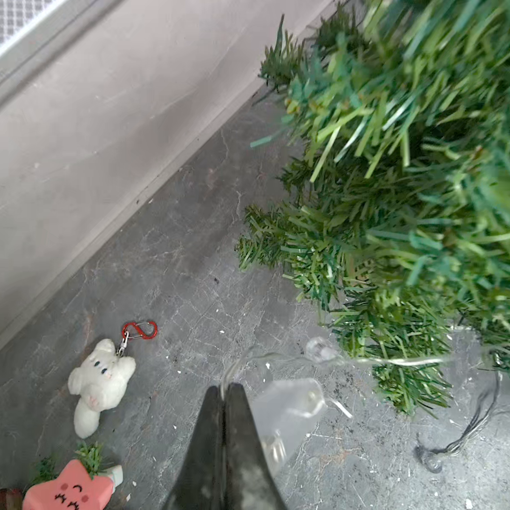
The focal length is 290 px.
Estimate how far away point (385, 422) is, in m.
0.311
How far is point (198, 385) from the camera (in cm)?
35.9
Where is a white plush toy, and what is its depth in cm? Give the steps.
Position in the image: (101, 383)
Opposite edges: (73, 369), (116, 406)
Apparent size = √((116 − 73)² + (406 − 369)²) = 57 px
Real size ≈ 7.1 cm
Distance = focal length × real size / apparent size = 290 × 7.1 / 57 = 36.1 cm
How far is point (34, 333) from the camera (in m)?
0.429
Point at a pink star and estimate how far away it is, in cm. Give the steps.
Position in the image: (70, 491)
Opposite edges: (36, 484), (114, 484)
Apparent size = 114 − 36 = 78 px
Real size ≈ 5.5 cm
Distance = focal length × real size / apparent size = 290 × 5.5 / 78 = 20.4 cm
